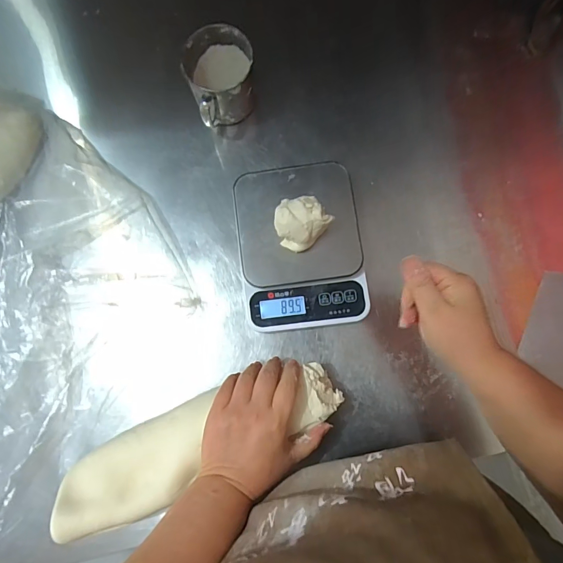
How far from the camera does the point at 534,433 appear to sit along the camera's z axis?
11.22 inches

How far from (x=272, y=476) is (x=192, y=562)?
3.86 inches

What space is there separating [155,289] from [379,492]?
1.135ft

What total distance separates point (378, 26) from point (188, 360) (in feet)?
1.61

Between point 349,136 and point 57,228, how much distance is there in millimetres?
389

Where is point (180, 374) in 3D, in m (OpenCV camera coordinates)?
(-0.127, 0.117, 0.478)

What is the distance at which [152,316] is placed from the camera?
481 mm

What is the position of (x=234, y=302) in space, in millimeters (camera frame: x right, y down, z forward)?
(-59, 27, 479)

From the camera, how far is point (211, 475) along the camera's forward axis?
351 mm

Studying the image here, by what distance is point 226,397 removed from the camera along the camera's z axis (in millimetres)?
374

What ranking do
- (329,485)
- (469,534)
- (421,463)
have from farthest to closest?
(329,485), (421,463), (469,534)

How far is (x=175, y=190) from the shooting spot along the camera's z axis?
1.654 feet

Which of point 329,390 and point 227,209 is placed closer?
point 329,390

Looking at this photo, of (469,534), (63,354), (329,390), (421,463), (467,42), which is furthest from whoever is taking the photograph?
(467,42)

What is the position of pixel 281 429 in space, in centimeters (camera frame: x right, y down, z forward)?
(0.0, 14.0, 36.0)

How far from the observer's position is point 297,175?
0.46m

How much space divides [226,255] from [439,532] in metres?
0.36

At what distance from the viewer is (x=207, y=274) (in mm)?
482

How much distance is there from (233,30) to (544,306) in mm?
493

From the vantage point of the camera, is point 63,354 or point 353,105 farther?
point 353,105

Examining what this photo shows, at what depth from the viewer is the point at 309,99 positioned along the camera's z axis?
0.51 m

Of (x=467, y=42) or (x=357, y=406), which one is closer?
(x=357, y=406)

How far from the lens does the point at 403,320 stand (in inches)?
14.33
